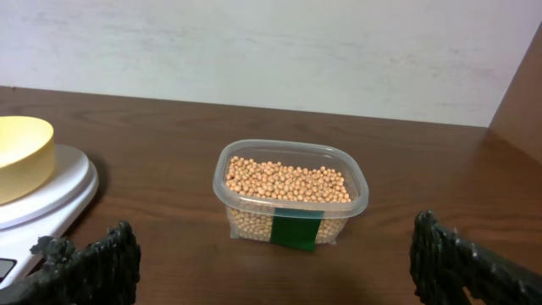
Give the lateral move that would center the gripper on the pale yellow round bowl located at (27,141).
a) right by 27.8cm b) left by 27.8cm
-> b
To get my fingers lined up with the green label, which way and how far do I move sideways?
a) right by 2.5cm b) left by 2.5cm
-> a
Along the tool's pointing axis, how far past the tip is the green label?
a) 21.3cm b) 31.0cm c) 14.7cm
-> c
